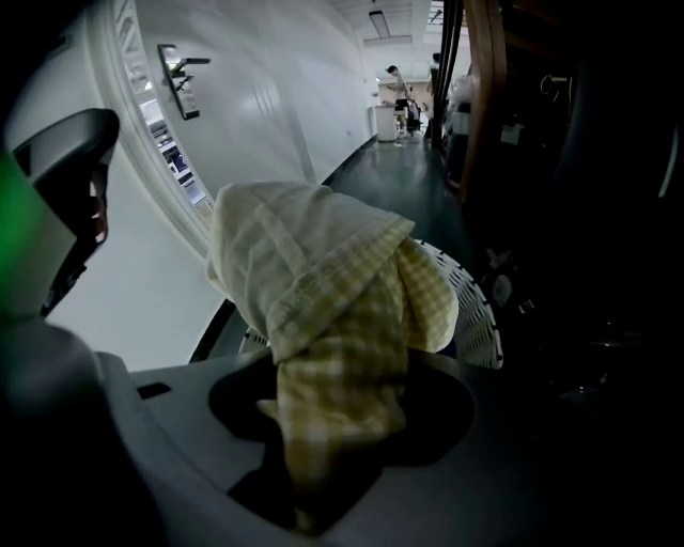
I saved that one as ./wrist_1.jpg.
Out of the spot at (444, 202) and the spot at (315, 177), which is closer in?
the spot at (444, 202)
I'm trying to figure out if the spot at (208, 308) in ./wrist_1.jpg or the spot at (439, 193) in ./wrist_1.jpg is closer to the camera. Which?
the spot at (208, 308) in ./wrist_1.jpg
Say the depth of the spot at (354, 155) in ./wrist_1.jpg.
84.1 inches
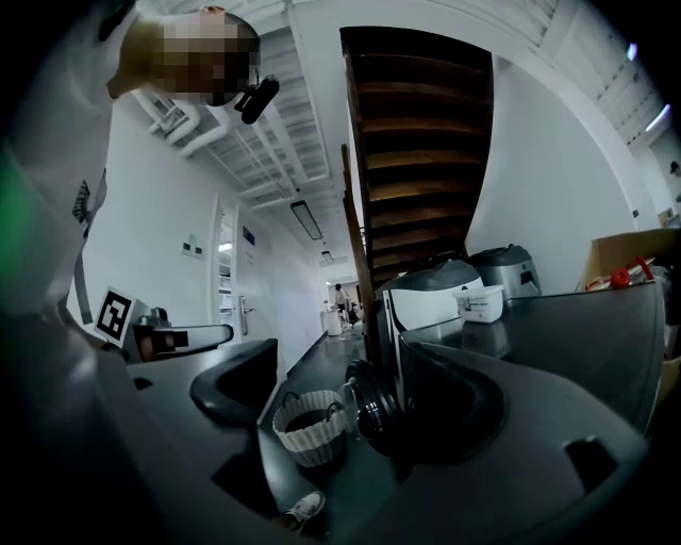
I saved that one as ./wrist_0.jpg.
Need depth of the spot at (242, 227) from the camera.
54.4 inches
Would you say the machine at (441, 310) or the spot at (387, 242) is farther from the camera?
the spot at (387, 242)
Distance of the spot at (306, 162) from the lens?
65.1 inches
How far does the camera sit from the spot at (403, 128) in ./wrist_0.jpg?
35.1 inches
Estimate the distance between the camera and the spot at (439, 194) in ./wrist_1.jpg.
43.3 inches
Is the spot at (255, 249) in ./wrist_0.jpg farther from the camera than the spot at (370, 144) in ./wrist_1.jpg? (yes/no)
no
